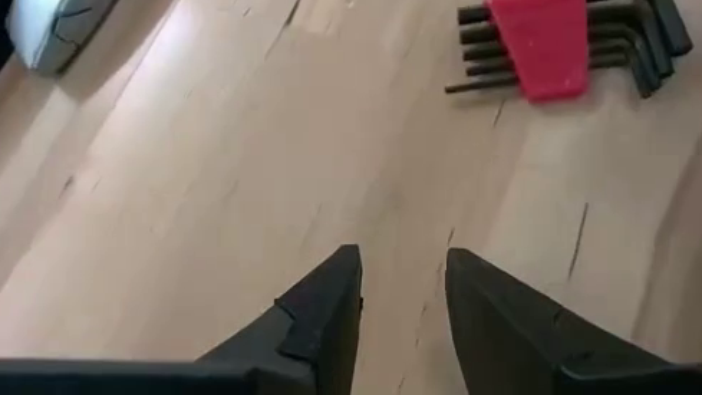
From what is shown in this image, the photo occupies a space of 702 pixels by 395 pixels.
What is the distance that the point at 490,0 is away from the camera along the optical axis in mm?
133

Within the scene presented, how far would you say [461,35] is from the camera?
0.14 meters

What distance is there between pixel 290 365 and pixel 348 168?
0.08 metres

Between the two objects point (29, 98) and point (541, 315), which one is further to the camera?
point (29, 98)

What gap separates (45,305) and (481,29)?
0.507 feet

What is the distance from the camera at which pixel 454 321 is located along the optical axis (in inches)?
3.88

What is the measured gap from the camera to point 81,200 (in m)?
0.15

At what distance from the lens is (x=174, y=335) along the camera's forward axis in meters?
0.13

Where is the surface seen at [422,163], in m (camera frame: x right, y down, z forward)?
(0.020, -0.010, 0.132)

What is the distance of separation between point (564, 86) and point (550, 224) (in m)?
0.04

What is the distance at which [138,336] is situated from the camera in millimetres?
132

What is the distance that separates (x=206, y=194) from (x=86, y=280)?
0.04 meters

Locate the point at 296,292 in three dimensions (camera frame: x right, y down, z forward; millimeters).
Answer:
(-9, 16, 81)

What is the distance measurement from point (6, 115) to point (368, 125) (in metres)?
0.13

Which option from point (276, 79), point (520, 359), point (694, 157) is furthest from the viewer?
point (276, 79)

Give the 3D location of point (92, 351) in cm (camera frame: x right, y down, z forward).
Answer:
(-7.3, 4.4, 13.3)

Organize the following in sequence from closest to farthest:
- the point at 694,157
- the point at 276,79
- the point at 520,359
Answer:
the point at 520,359 → the point at 694,157 → the point at 276,79

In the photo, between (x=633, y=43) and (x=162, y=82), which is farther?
(x=162, y=82)

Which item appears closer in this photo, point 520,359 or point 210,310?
point 520,359

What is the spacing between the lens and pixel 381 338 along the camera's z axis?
12.0cm

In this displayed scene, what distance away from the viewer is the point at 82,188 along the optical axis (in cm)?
15.1

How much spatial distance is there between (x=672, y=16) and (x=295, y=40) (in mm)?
110

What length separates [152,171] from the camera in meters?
0.15
